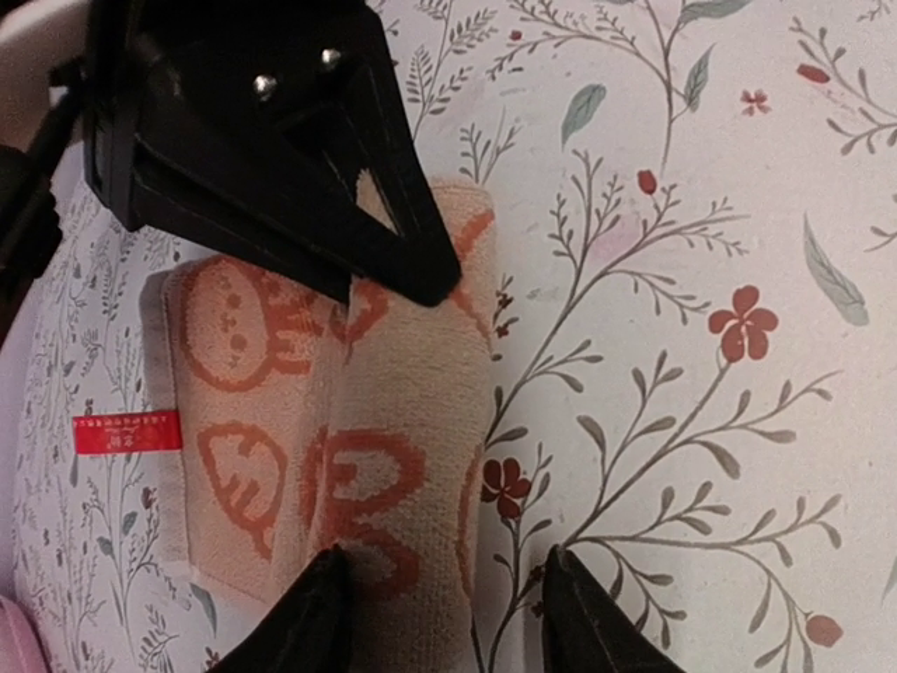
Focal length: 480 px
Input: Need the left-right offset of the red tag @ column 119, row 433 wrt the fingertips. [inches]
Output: Left by 5.1 in
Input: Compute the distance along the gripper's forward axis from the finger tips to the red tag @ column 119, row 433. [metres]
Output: Around 0.061 m
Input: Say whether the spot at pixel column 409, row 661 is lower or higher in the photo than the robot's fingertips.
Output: Lower
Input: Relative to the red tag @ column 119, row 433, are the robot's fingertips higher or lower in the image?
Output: Lower
